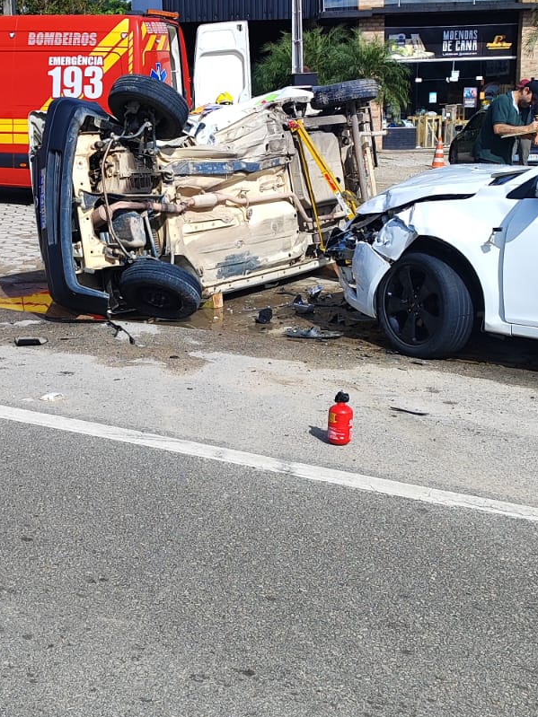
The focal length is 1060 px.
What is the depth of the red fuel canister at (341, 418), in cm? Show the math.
Opposite edges: (342, 390), (339, 445)
True size ~ 27.2 cm
Apparent size = sqrt((342 - 339)**2 + (445 - 390)**2) = 55 px
Distance from the camera = focal length * true size / apparent size = 1060 * 27.2 / 55 = 524.2 cm
